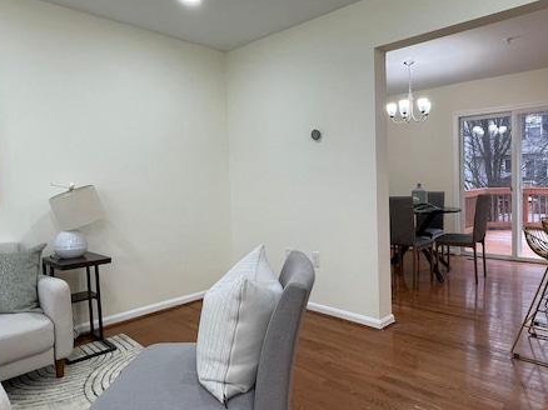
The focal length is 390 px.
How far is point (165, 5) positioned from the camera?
9.64 ft

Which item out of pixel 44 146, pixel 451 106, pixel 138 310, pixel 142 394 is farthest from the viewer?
pixel 451 106

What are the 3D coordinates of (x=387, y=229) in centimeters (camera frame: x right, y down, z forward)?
(88, 19, 296)

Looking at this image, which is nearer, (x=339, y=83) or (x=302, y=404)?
(x=302, y=404)

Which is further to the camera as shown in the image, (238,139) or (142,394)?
(238,139)

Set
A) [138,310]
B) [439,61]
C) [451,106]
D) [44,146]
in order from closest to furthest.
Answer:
[44,146] → [138,310] → [439,61] → [451,106]

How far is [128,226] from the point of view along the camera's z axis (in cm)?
341

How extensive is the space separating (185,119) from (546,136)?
14.3 feet

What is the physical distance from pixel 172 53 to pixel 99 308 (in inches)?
88.6

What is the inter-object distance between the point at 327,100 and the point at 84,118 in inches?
74.9

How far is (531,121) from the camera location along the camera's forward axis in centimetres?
472

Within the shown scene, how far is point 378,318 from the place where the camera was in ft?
9.65

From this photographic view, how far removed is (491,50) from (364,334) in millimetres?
3163

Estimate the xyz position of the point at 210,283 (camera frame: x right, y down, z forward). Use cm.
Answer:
(-62, 78, 402)

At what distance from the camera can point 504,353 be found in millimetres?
2404

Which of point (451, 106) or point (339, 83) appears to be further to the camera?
point (451, 106)

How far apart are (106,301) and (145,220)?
28.2 inches

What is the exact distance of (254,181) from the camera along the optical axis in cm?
386

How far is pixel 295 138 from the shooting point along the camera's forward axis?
340cm

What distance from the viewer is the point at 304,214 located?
134 inches

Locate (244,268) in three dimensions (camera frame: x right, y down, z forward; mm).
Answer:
(-116, 259, 1639)

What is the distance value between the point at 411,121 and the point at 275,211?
3.31m

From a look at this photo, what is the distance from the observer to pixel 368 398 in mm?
2040
